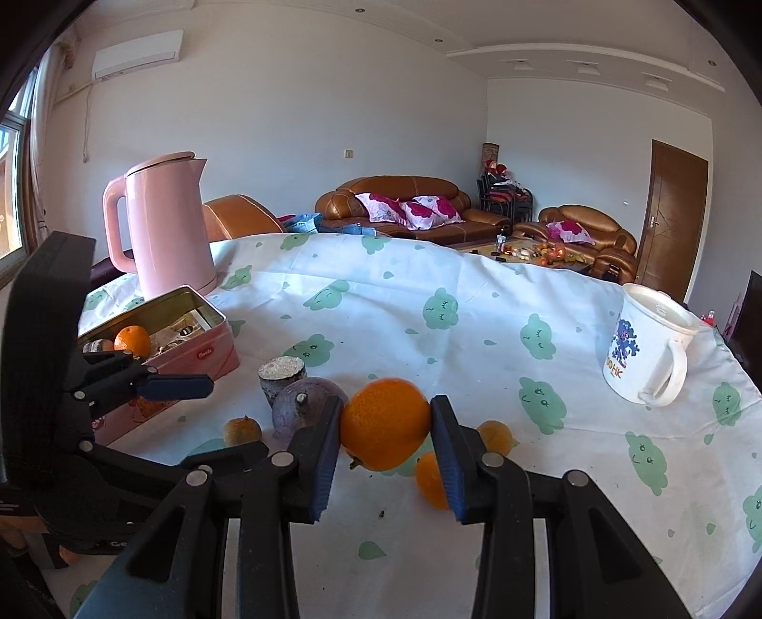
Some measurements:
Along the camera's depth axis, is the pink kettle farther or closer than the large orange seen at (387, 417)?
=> farther
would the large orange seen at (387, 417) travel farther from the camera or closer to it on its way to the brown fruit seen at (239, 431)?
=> farther
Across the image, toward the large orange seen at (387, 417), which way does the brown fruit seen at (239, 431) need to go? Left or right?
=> right
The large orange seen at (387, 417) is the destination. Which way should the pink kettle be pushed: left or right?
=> right
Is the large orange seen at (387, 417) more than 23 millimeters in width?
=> yes
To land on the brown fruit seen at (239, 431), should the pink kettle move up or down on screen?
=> down
